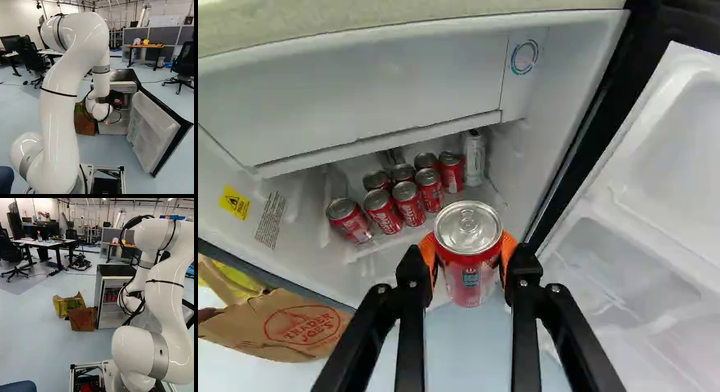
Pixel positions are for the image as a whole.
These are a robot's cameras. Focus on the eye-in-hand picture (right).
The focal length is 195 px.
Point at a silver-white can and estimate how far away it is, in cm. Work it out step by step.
Pixel: (475, 156)
Endpoints: (465, 157), (485, 157)
Apparent size = 485 − 465 = 20 px
Actual size ≈ 5.0 cm
Depth = focal length × actual size ÷ apparent size = 195 × 5.0 ÷ 20 = 48.8 cm
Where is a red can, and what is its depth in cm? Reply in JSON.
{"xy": [469, 273], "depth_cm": 15.0}
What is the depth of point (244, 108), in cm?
16.1
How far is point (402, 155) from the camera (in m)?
0.52
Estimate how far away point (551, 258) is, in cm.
32.1
